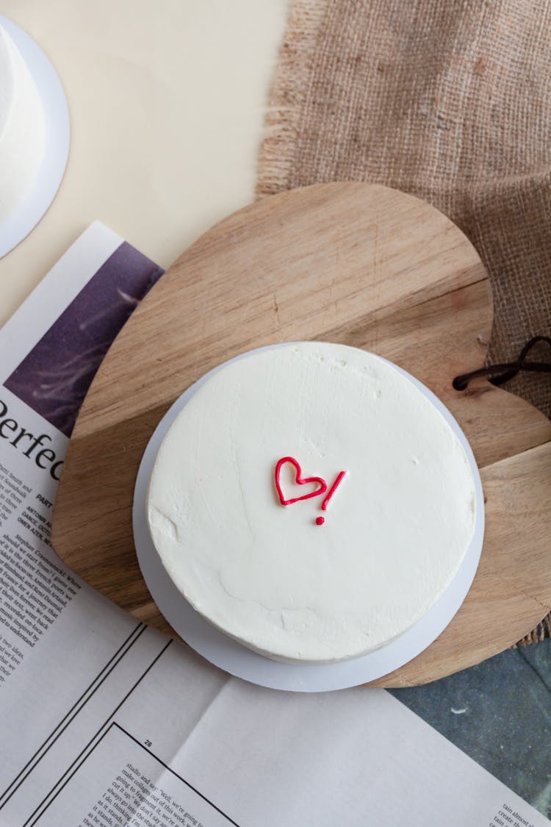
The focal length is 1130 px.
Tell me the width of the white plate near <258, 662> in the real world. approximately 176 mm
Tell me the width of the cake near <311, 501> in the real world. approximately 156 mm
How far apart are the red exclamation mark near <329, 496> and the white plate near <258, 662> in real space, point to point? approximately 101 mm
